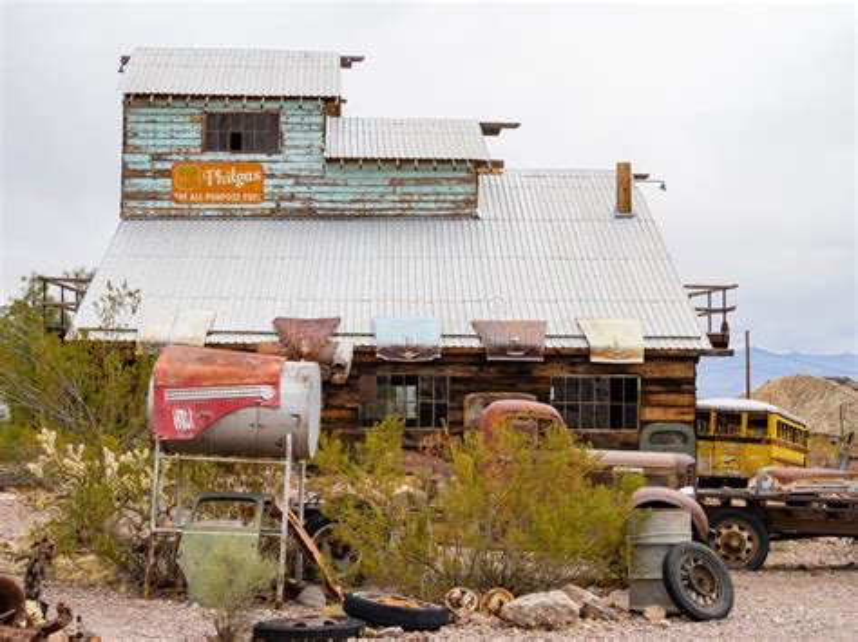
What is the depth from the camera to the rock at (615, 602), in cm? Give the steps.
Edges: (601, 598), (628, 597)
True size across the line of sight ≈ 31.5 cm
Size in pixels = √((628 - 601)² + (598 - 597)²) = 27 px
Focal length ≈ 1260 px
Depth = focal length · true size / size in pixels = 1260 · 31.5 / 27 = 1470.0 cm
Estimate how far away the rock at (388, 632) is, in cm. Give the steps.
Edges: (377, 632), (404, 632)
True size across the line of sight ≈ 26.1 cm
Size in pixels = 404 - 377 = 27 px
Depth = focal length · true size / size in pixels = 1260 · 26.1 / 27 = 1218.0 cm
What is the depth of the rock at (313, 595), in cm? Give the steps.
Edges: (296, 597), (326, 597)
True size across the line of sight ≈ 34.5 cm
Size in pixels = 326 - 296 = 30 px
Depth = focal length · true size / size in pixels = 1260 · 34.5 / 30 = 1449.0 cm
